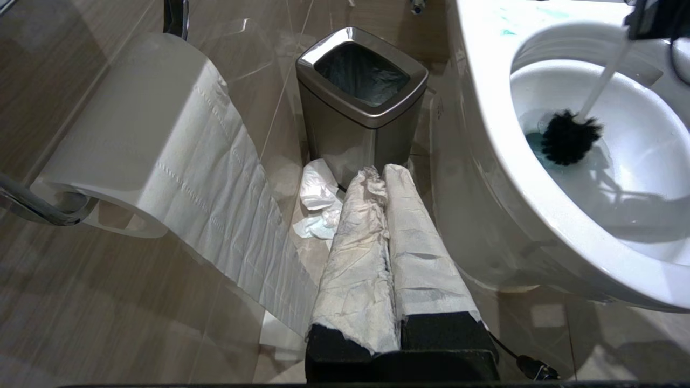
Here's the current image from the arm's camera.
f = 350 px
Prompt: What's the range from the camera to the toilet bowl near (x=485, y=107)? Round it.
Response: I'd estimate 45cm.

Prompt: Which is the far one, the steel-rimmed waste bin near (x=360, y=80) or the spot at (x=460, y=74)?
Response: I'd go with the steel-rimmed waste bin near (x=360, y=80).

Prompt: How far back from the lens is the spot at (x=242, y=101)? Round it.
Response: About 50cm.

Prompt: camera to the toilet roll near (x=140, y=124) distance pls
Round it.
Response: Roughly 17cm.

